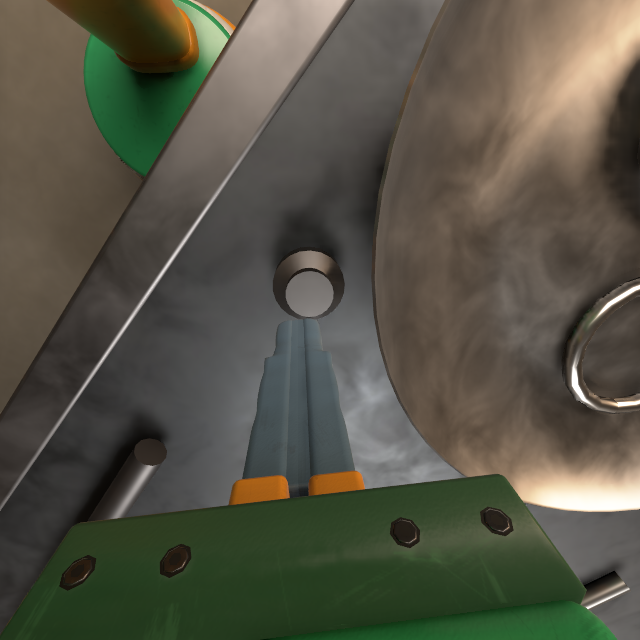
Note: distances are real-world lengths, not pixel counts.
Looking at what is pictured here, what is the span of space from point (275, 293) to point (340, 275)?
1.90 inches

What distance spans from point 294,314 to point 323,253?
49mm

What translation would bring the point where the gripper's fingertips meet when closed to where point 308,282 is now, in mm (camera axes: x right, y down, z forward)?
(3, -32, 38)

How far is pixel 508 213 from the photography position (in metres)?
0.222

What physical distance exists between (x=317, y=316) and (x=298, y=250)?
0.050 metres

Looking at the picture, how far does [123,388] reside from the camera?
10.49 inches

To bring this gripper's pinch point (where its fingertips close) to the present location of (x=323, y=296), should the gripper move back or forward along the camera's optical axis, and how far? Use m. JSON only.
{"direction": "forward", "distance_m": 0.042}

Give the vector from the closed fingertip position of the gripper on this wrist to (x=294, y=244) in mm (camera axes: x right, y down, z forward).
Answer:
(-8, -63, 61)

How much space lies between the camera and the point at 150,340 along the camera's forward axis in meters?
0.251

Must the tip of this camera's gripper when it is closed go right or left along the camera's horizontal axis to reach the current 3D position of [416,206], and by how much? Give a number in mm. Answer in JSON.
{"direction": "right", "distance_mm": 70}

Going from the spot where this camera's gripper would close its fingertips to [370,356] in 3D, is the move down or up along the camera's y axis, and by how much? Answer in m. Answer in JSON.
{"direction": "down", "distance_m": 0.024}

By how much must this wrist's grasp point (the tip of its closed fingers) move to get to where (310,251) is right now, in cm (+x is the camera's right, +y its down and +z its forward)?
(0.5, -5.4, 4.8)

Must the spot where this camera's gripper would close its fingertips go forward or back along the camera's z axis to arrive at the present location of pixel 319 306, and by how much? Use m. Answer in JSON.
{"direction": "forward", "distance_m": 0.045}

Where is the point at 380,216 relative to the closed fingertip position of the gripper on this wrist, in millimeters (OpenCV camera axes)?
(44, -64, 4)

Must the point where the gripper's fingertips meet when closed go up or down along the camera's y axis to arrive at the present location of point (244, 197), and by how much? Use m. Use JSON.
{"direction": "up", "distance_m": 0.091}

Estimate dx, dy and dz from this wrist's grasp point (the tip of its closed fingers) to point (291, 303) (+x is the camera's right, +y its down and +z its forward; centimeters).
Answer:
(-0.8, -1.8, 4.3)

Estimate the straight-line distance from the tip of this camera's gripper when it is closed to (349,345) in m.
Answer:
0.104

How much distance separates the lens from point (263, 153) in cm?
20.5

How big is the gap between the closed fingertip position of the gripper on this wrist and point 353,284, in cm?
9.2

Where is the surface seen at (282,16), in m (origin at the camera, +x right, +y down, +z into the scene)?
(-0.021, -0.172, 0.178)
